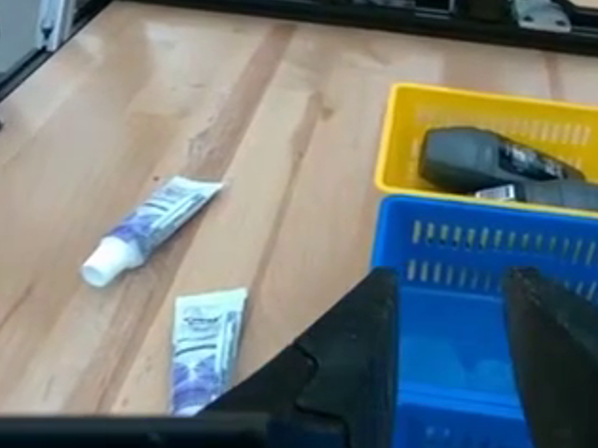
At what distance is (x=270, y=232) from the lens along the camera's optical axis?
372 millimetres

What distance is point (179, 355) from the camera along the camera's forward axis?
29.4cm

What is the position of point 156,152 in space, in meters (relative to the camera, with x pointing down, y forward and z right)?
(-0.049, 0.429, -0.094)

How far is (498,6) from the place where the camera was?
53.2 centimetres

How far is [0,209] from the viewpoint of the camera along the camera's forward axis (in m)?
0.389

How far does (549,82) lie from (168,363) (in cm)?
38.5

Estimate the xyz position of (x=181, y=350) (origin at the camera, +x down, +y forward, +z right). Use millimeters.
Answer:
(58, 298, -53)

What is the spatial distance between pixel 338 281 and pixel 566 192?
0.136 metres

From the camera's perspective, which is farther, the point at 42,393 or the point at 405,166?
the point at 405,166

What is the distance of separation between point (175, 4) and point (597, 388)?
0.597m

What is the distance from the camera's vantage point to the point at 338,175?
1.347ft

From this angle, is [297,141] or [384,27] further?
[384,27]

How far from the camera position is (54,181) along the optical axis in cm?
40.7

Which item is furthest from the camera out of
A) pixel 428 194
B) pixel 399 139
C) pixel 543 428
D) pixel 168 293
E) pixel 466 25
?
pixel 466 25

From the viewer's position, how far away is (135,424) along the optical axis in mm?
37

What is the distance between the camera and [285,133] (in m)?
0.446

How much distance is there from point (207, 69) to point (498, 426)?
384mm

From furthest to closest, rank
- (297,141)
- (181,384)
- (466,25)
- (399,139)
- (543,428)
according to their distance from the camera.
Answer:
(466,25), (297,141), (399,139), (181,384), (543,428)

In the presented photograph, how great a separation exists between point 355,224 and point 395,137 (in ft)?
0.191

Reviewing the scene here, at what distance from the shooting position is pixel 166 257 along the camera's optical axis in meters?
0.358

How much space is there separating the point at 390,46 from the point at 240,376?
1.164 feet

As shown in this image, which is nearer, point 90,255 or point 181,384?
point 181,384

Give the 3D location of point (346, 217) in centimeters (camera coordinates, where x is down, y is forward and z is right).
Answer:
(-0.4, 38.1, 3.0)
